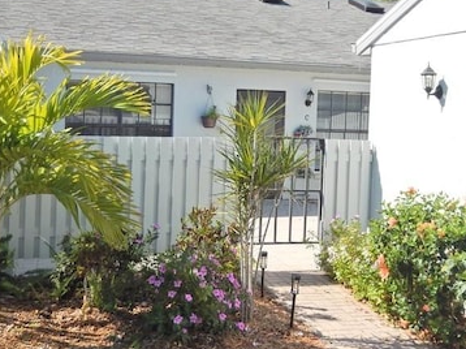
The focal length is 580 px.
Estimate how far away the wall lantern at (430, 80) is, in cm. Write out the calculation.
Opposite edges: (424, 68), (440, 101)
Physical span ≈ 37.2 cm
Span in pixels = √((440 - 424)² + (101 - 68)²) = 37 px
Distance = focal length · physical span / span in pixels = 580 · 37.2 / 37 = 583.1 cm
